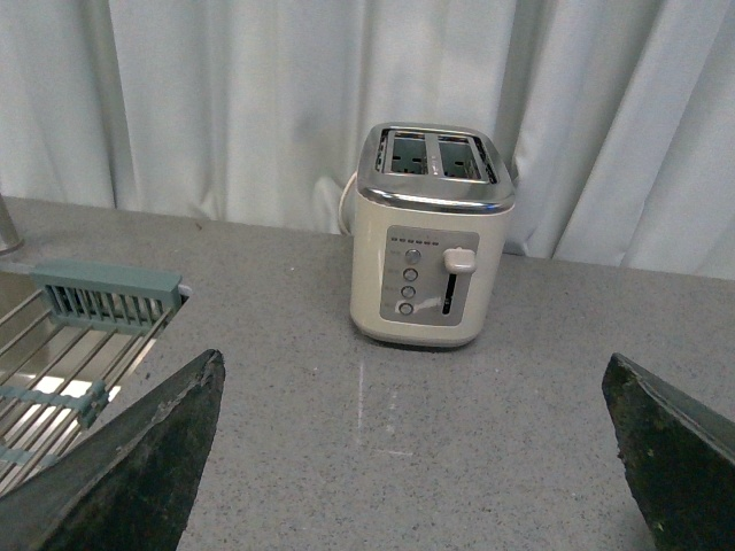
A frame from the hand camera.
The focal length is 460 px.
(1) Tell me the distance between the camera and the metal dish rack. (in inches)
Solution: 22.9 in
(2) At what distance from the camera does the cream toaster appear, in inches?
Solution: 15.8 in
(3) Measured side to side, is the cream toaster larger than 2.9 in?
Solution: yes
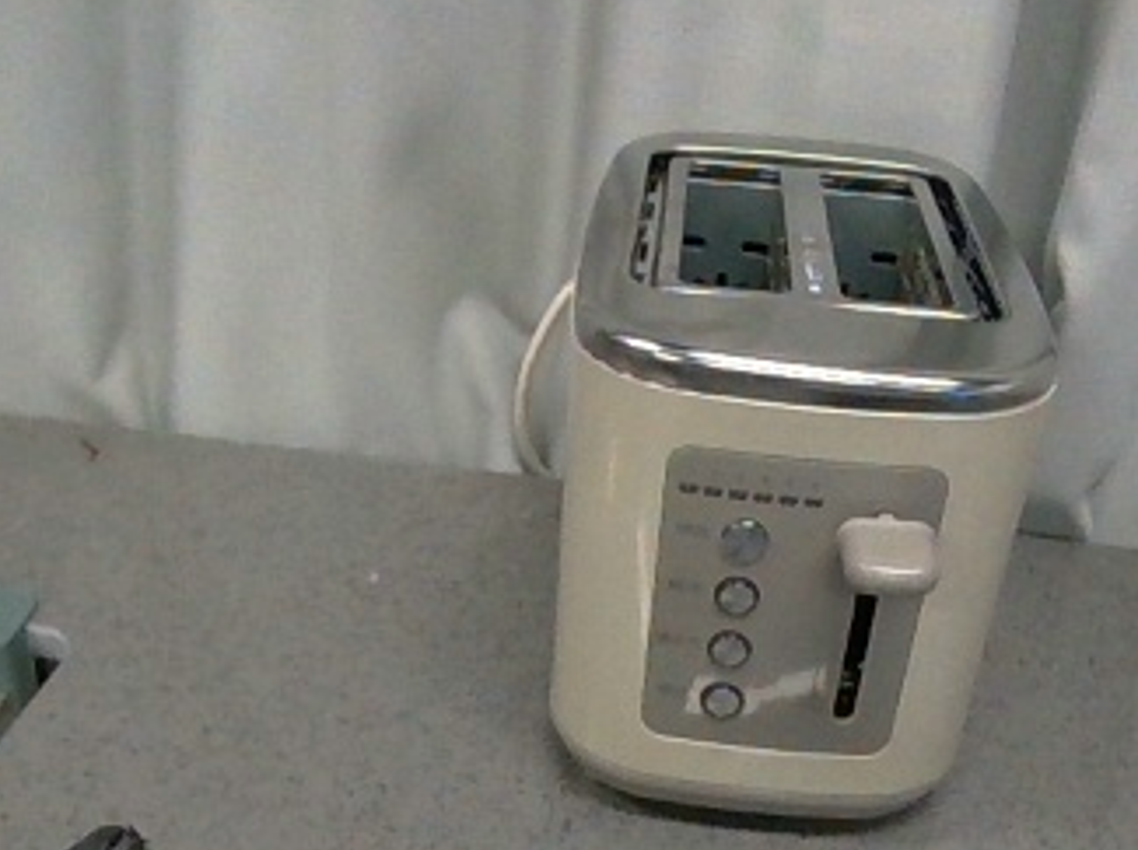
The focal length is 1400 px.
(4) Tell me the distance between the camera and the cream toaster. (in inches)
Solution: 16.0 in
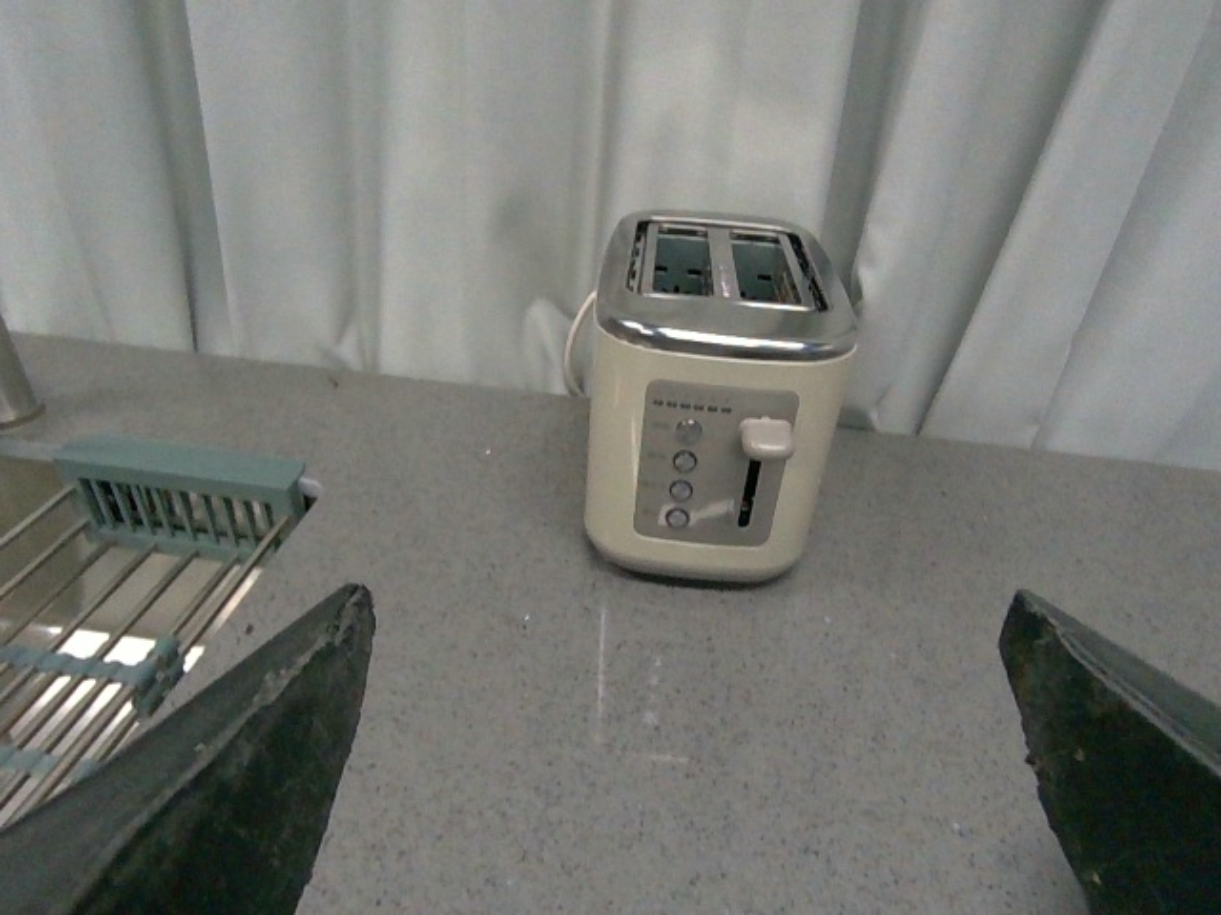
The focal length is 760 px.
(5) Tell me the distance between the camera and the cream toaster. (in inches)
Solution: 16.5 in
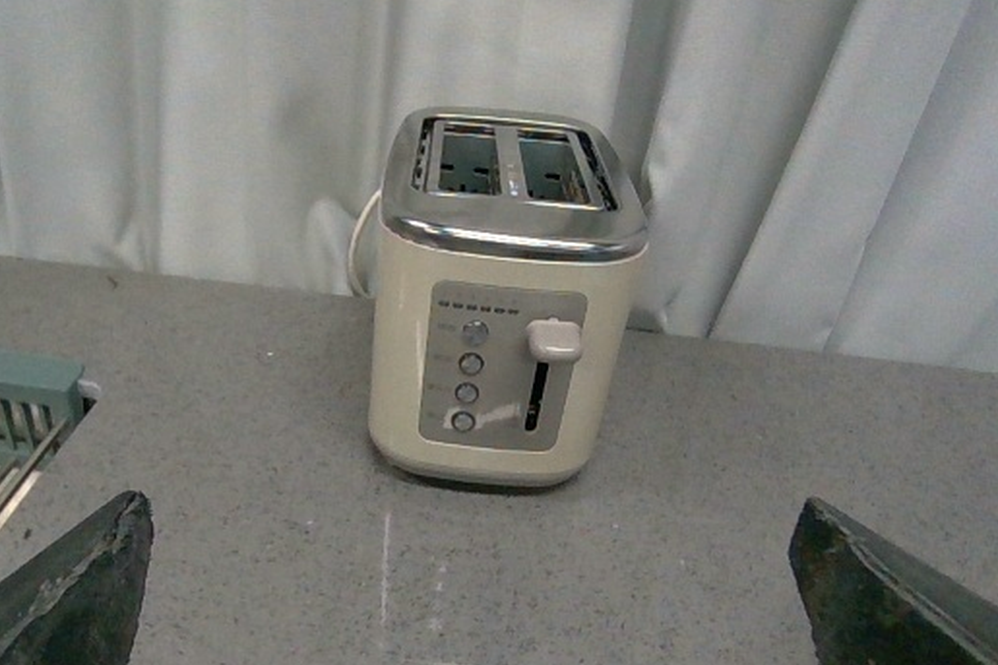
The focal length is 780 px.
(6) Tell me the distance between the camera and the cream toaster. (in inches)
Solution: 15.8 in
